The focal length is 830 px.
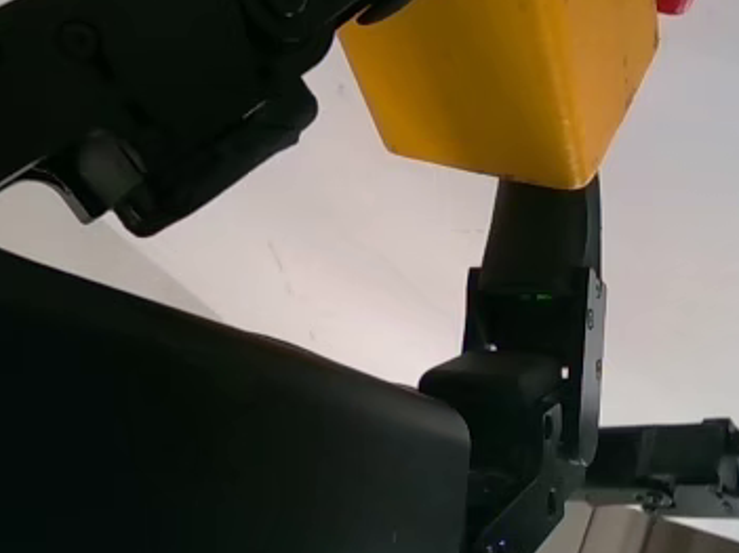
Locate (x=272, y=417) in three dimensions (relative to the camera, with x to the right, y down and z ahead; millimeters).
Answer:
(-8, 12, 73)

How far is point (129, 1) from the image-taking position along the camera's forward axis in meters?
0.081

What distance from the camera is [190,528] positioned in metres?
0.067

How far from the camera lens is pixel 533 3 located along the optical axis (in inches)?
4.38

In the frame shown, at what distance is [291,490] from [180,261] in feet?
2.106

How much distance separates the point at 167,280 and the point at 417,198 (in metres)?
0.410

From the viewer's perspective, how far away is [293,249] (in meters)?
0.546

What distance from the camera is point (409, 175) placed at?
1.297 ft

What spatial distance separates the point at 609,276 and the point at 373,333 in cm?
25.6

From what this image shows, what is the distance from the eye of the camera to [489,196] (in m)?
0.377

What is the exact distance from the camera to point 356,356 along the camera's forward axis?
691 mm

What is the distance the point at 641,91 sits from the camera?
0.271 m

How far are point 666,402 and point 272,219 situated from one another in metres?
0.262

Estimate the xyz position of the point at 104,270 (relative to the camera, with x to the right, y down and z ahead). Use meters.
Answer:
(-0.229, -0.006, 0.727)

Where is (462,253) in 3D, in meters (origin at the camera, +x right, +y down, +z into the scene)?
(0.049, -0.013, 0.440)

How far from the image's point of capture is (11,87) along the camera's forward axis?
75 millimetres

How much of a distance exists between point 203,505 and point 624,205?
0.294 meters
